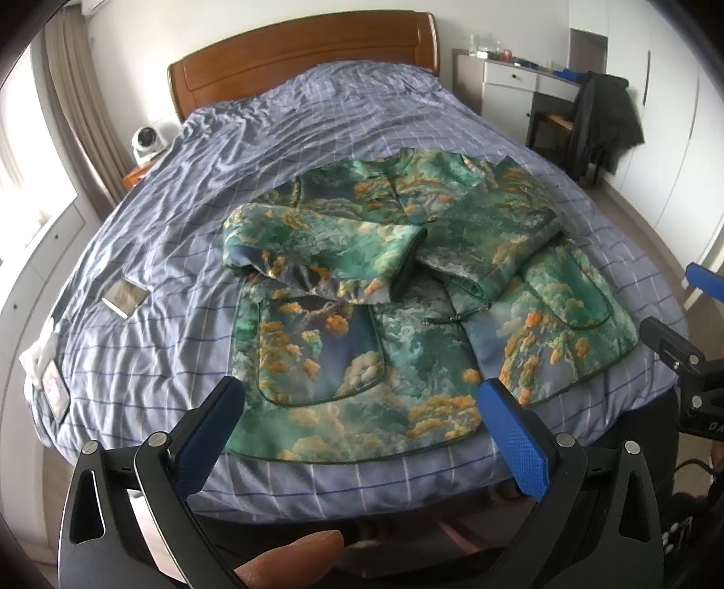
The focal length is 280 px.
Which of point (577, 255) and point (264, 158) is at the front, depth-wise?
=> Point (577, 255)
What's the camera depth reading for point (496, 317)? No need to be exact.
=> 11 inches
Please identify which of point (365, 315) and point (259, 80) is nearest the camera.
=> Point (365, 315)
How far from the camera would you say point (209, 244) is? No need to be exact.
=> 18 inches
